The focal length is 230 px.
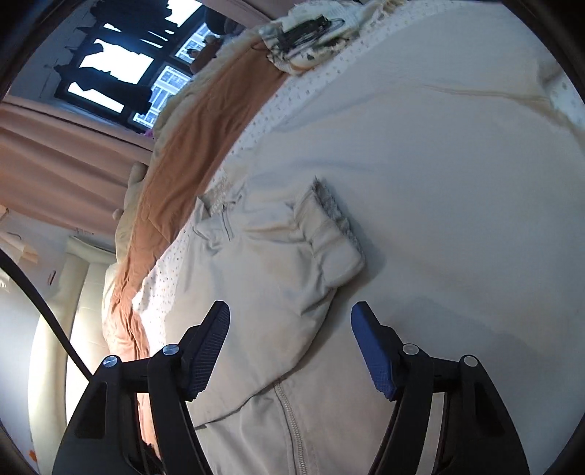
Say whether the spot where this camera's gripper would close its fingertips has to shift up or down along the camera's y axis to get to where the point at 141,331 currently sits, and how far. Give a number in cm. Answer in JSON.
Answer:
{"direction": "down", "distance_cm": 24.5}

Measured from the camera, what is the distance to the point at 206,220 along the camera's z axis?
38.7cm

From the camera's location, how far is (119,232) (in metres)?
0.880

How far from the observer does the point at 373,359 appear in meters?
0.074

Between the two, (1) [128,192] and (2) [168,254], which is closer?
(2) [168,254]

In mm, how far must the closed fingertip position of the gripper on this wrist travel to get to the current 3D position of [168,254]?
572

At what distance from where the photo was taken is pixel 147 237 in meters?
0.634

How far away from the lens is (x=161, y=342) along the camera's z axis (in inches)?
18.12

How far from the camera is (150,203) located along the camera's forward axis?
60.4cm

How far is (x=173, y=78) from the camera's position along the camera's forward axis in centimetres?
147.0

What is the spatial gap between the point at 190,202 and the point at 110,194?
44.21 inches

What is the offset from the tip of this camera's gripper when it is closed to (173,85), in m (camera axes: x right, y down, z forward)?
(-1.056, -1.545, 1.366)

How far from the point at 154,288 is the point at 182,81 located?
1.990m

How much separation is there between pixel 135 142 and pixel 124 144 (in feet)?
0.246

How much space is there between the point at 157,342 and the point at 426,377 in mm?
608

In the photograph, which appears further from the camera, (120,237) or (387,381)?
(120,237)

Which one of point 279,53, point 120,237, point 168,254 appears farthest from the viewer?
point 120,237

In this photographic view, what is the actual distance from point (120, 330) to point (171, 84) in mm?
2045

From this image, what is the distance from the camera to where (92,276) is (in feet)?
3.768

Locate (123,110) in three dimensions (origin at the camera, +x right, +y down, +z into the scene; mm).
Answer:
(-1290, -1096, 1191)

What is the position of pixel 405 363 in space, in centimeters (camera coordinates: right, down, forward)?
(3.8, 3.7, 6.1)

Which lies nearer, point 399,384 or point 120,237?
point 399,384

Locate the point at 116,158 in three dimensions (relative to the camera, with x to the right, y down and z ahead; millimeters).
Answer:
(-1088, -579, 1061)

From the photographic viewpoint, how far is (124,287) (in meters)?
0.703

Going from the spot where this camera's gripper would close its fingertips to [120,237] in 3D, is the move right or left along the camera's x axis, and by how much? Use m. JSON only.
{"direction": "left", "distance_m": 0.779}

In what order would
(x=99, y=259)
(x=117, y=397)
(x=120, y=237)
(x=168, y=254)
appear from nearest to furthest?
(x=117, y=397)
(x=168, y=254)
(x=120, y=237)
(x=99, y=259)
